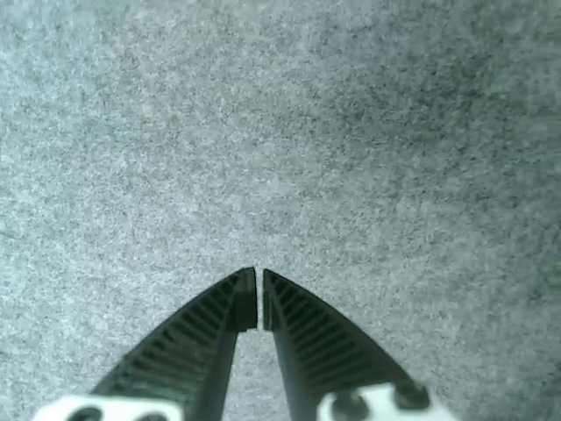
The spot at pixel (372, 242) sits 8.5 inches from the camera.
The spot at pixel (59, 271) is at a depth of 9.3 inches.
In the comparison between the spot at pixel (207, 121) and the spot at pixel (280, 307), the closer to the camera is the spot at pixel (280, 307).
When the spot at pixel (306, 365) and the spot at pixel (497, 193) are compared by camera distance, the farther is the spot at pixel (497, 193).
